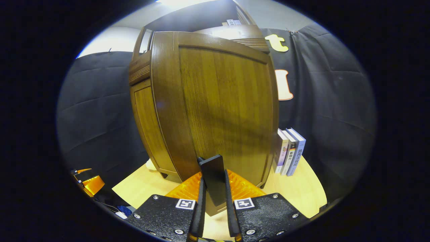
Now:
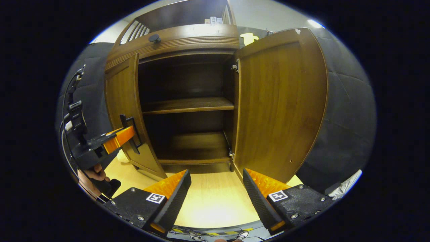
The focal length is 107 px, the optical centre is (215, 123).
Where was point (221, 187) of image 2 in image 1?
hidden
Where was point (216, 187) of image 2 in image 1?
hidden
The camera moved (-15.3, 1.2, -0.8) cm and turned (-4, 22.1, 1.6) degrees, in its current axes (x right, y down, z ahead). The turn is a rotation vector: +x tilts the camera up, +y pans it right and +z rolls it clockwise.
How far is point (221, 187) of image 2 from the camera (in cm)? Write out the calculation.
In image 1: hidden, so can't triangulate
Estimated depth ≈ 40.2 cm
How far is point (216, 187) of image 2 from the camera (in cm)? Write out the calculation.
In image 1: hidden, so can't triangulate
Estimated depth ≈ 40.1 cm
